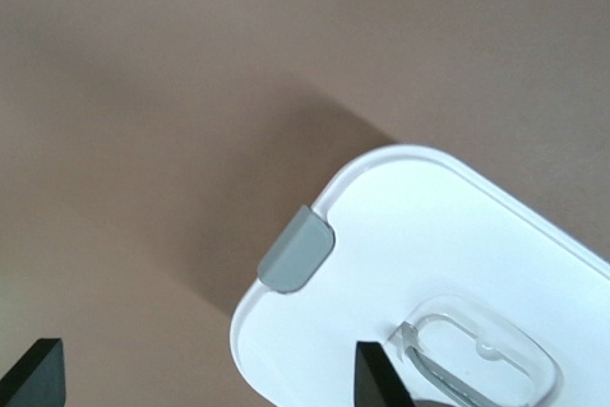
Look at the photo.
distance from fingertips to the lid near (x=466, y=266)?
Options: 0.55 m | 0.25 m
0.25 m
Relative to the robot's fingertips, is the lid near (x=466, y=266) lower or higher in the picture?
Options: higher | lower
higher
